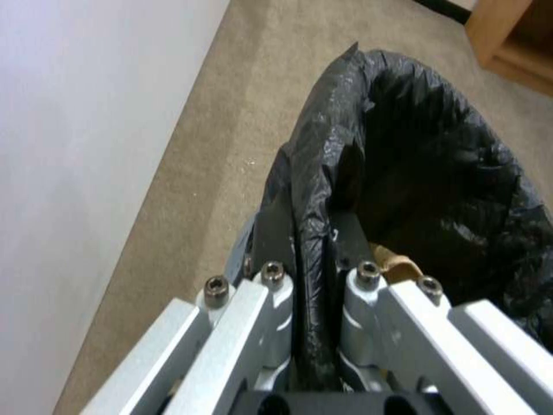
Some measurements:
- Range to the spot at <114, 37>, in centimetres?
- That's 37.5 cm.
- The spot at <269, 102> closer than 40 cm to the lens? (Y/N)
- N
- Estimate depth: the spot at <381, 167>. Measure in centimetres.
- Somewhere near 19.0 cm.
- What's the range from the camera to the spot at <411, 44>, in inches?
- The spot at <411, 44> sits about 47.3 in away.
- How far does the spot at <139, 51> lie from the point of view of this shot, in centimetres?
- Somewhere near 44.5 cm.
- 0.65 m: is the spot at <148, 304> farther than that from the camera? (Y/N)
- N
